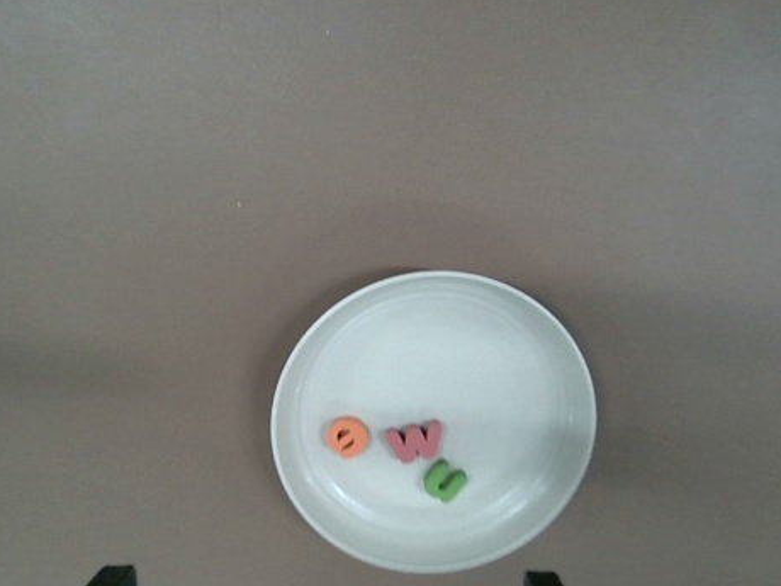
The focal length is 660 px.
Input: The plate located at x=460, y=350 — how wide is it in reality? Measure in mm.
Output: 196 mm
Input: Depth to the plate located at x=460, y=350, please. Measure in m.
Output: 0.405 m
